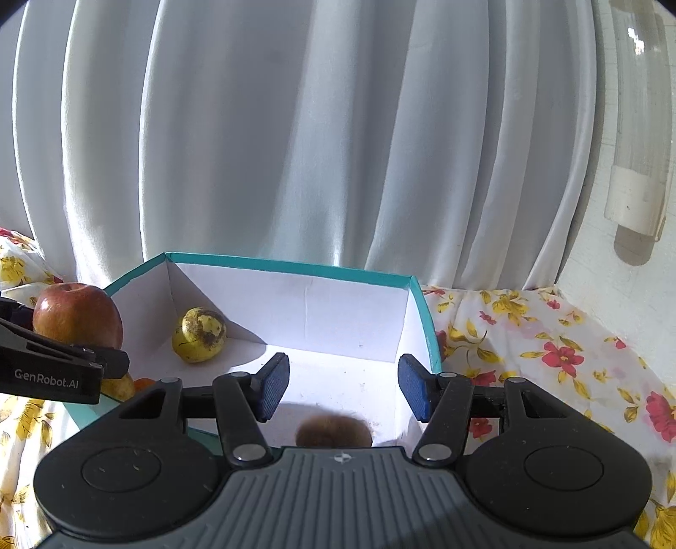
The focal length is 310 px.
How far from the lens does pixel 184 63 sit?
0.286 m

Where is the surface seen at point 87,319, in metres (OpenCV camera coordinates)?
(-0.150, 0.021, 0.139)

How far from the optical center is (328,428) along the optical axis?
9.93 inches

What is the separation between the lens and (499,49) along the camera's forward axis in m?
0.305

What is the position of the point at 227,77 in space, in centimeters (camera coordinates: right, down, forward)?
(-14.5, -26.3, 31.6)

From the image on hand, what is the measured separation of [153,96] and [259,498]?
43.0cm

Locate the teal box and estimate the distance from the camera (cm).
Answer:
(425,313), 24.2 cm

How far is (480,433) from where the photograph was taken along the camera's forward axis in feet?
0.784

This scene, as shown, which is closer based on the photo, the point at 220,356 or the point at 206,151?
the point at 220,356

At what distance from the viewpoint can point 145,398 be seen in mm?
73

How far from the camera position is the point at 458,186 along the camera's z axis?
407mm

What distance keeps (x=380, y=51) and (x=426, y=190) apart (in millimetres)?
203

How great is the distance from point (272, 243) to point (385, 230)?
16.4 cm

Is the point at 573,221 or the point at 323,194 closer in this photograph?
the point at 323,194

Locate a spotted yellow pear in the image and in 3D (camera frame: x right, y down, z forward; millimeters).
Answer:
(199,335), at (-144, 51, 293)

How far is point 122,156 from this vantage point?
33.7 cm

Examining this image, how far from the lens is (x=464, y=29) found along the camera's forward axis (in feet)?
0.952

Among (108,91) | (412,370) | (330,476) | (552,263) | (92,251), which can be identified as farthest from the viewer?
(552,263)

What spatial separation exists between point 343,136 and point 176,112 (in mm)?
220
